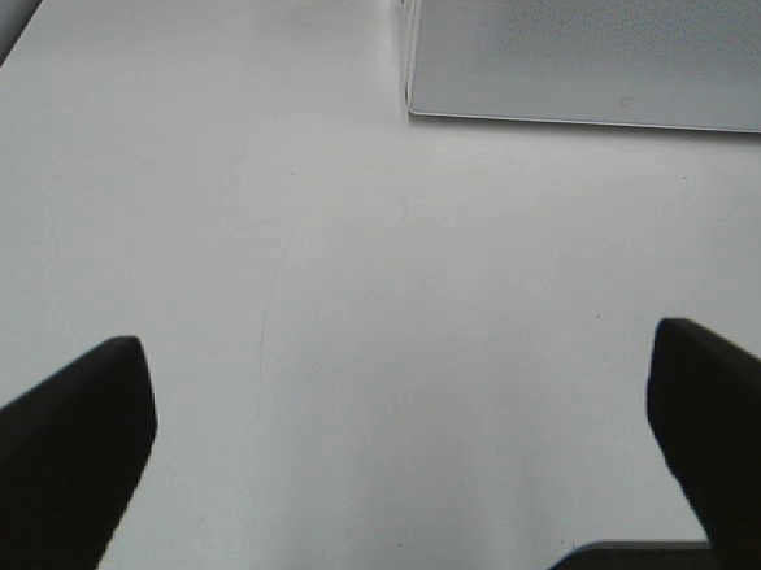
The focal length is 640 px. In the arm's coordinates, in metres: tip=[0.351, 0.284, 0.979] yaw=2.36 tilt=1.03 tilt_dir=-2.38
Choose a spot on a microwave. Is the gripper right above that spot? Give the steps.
Microwave: at (612, 26)
Spot straight below the gripper: below the picture
Offset right in the picture ≈ 0.164 m
Offset up in the picture ≈ 0.357 m
Picture right, in the arm's axes = (cos(yaw), sin(yaw)) = (cos(2.36), sin(2.36)) = (-0.710, 0.704)
Picture up, in the arm's axes = (-sin(yaw), cos(yaw)) = (-0.704, -0.710)
Move = offset right × picture right + offset up × picture up = 0.164 × (-0.710, 0.704) + 0.357 × (-0.704, -0.710) = (-0.368, -0.138) m
New position = tip + move = (0.351, 0.284) + (-0.368, -0.138) = (-0.017, 0.146) m
Length of the move = √((-0.368)² + (-0.138)²) = 0.393 m
Lined up (within 0.02 m)? 0.393 ≥ 0.02, so no
